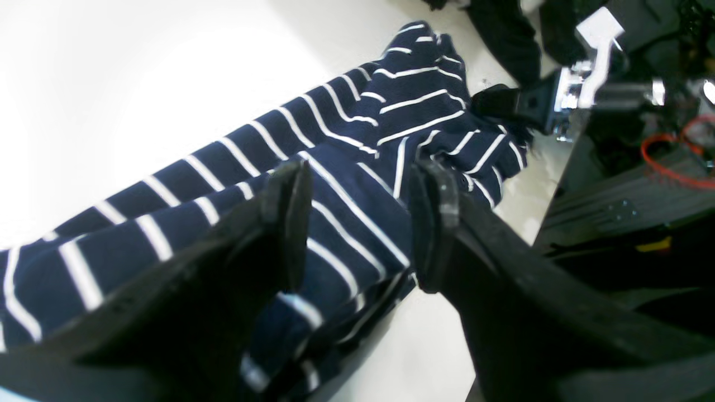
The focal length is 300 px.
<question>quick check: the point at <371, 15> or the point at <50, 147> closer to cam?</question>
<answer>point at <50, 147></answer>
<question>Is the camera closer to the point at <384, 168> than to the point at <501, 162>?</question>
<answer>yes</answer>
<question>Guess how far the point at <225, 65> is from the lens. I need it in inches. Just the number.</question>
<answer>9.1</answer>
<question>I'd like the distance from the camera to the point at <72, 149>. I need it in inches. Just the number.</question>
<answer>6.5</answer>
<question>What distance is there between the point at <440, 85> and the point at <72, 149>? I need it in inches. Just the number.</question>
<answer>12.4</answer>
<question>what is distance of the point at <440, 85> to the camera
I need it in inches. Just the number.</question>
<answer>13.1</answer>
